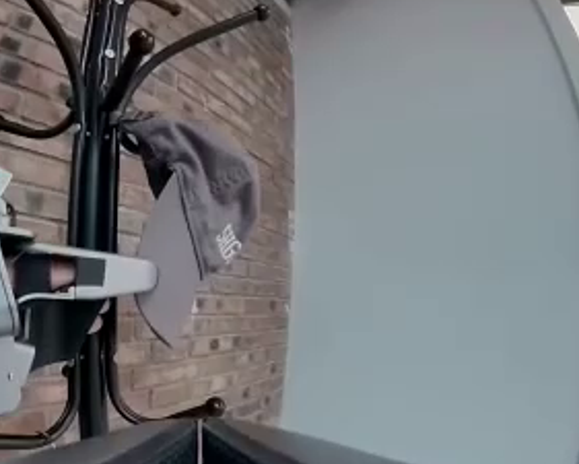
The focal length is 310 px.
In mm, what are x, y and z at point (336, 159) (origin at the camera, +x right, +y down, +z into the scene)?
(190, -282, 1251)

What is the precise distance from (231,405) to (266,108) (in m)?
1.05

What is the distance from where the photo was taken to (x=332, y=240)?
3.947 ft

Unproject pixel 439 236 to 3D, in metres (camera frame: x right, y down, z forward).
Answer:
(0.497, 0.009, 1.033)

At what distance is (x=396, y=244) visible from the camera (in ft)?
3.59

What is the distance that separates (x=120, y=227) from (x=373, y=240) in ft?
2.79

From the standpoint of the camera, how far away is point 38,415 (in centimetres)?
38.7

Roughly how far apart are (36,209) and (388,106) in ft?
3.94

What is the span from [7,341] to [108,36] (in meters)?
0.36

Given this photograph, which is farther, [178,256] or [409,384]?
[409,384]

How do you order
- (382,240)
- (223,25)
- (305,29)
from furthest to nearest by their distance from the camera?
(305,29) → (382,240) → (223,25)

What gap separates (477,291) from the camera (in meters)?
0.95

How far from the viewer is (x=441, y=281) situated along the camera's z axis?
1003 mm

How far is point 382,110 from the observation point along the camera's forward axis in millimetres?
1198

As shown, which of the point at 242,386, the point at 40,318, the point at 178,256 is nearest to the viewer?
the point at 40,318

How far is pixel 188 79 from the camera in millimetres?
799

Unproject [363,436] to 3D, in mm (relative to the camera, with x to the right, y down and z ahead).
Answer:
(296, 709, 1004)

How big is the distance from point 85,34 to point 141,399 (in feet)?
2.34

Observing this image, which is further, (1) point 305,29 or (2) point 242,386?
(1) point 305,29

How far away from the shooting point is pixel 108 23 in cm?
31.1

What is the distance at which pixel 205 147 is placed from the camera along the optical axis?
0.27 m

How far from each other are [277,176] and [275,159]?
0.207 feet

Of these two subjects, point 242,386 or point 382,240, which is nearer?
point 242,386
